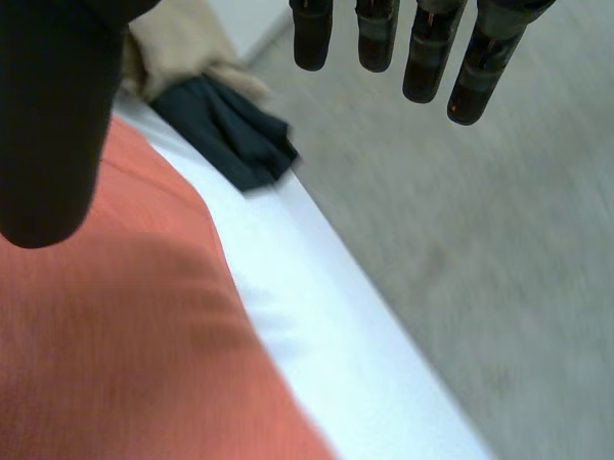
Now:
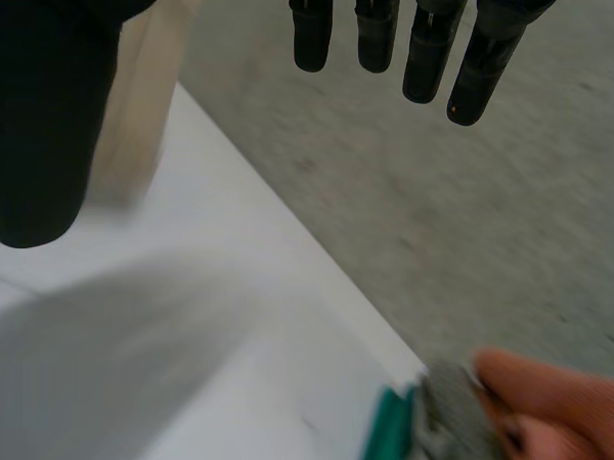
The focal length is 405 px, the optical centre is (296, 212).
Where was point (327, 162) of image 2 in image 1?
[531, 382]
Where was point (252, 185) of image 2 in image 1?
[437, 403]
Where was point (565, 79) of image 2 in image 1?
out of view
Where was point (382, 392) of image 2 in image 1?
out of view
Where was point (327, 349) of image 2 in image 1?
out of view
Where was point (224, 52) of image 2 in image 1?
[408, 237]
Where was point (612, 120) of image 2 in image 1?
out of view
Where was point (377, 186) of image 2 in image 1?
[607, 433]
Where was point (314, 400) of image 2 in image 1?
out of view
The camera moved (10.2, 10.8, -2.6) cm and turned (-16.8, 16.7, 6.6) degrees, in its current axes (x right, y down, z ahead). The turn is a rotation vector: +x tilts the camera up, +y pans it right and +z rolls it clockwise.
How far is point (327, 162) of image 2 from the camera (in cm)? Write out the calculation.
In image 1: (531, 382)
Lens distortion: small
Without the rotation = (531, 382) rotated by (16.8, -16.7, -6.6) degrees = (392, 226)
Parallax in x = 392 - 327 = 65 px
Pixels from centre = 392 - 296 = 96 px
Depth = (focal length · move right - pixels from centre · move ahead) / parallax = (405 · 10.2 - 96 · (-2.6)) / 65 = (4131 - (-249.6)) / 65 = 4380.6 / 65 = 67.4 cm
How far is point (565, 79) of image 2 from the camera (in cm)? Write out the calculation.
In image 1: out of view, so can't triangulate
Depth by eye ≈ 56.8 cm
